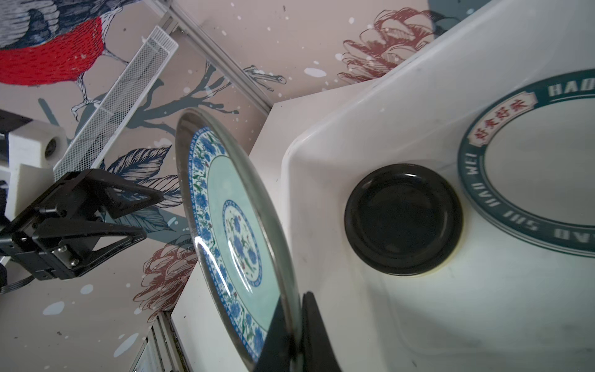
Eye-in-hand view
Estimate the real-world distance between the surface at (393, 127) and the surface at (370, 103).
56 millimetres.
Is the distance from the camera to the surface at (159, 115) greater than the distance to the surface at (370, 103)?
Yes.
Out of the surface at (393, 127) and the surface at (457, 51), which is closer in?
The surface at (457, 51).
